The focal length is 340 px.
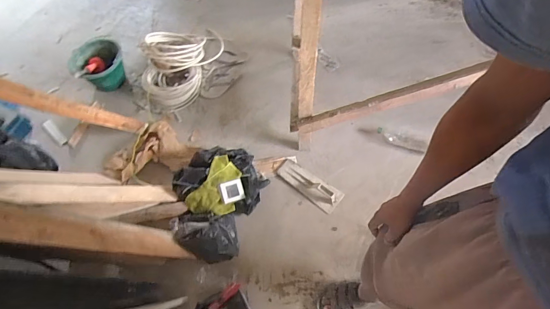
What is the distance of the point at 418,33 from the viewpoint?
1.91m

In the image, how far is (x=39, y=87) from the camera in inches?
69.33

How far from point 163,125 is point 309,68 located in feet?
2.68

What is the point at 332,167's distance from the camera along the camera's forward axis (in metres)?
1.54

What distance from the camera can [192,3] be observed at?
212.2 centimetres

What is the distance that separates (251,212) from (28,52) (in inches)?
66.62

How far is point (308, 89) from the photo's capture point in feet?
4.28

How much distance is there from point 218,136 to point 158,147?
11.31 inches

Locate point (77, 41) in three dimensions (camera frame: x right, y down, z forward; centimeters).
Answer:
(-118.8, -67.8, 203.1)

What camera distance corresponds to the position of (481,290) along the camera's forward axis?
0.46 m

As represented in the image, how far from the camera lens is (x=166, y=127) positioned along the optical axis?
1650 millimetres

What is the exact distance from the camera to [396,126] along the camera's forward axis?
5.239ft

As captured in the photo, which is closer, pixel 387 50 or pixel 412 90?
pixel 412 90

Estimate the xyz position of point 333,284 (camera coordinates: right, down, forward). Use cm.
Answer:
(22.1, 48.8, 126.5)

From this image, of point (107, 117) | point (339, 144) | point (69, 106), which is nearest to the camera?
point (69, 106)

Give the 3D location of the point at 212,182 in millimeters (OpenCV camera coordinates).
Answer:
(-263, 119, 1418)

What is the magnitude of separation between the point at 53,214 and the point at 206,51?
4.061 ft

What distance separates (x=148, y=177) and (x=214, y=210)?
390 mm

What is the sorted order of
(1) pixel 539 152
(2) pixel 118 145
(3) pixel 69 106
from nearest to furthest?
(1) pixel 539 152 < (3) pixel 69 106 < (2) pixel 118 145

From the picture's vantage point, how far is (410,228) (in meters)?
0.61

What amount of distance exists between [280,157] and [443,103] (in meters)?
0.80

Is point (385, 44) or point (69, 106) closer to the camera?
point (69, 106)

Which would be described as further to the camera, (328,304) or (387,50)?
(387,50)
